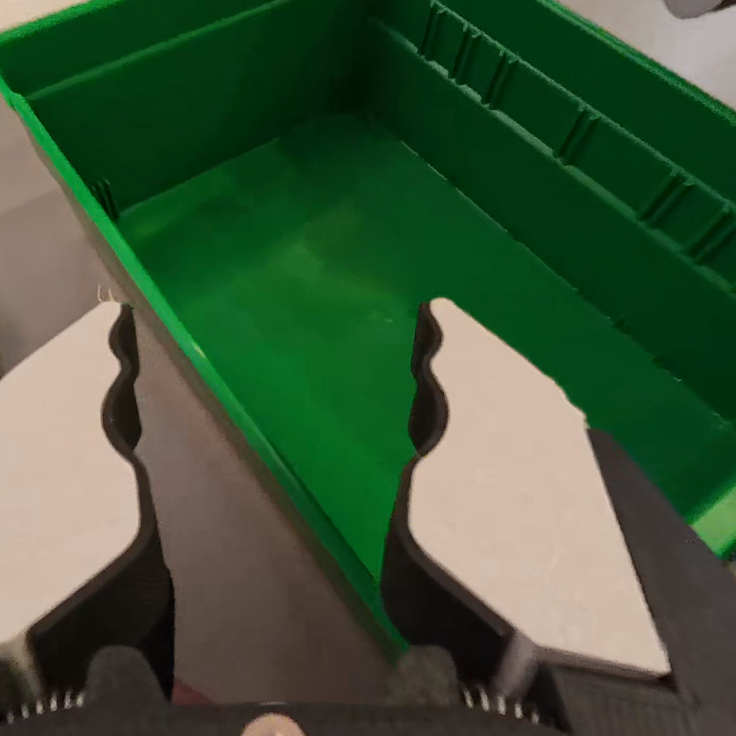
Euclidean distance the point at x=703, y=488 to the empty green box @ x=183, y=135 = 28.0 centimetres
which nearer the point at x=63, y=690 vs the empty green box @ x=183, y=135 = The point at x=63, y=690
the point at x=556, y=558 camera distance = 7.5 centimetres
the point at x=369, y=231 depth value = 31.1 centimetres
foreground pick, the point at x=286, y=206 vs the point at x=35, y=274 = The point at x=35, y=274
